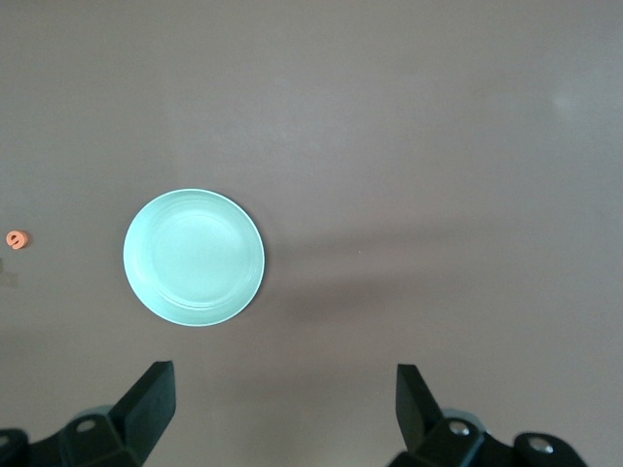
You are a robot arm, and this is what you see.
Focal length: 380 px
Question: Find the green plate and give the pixel.
Answer: (x=194, y=257)

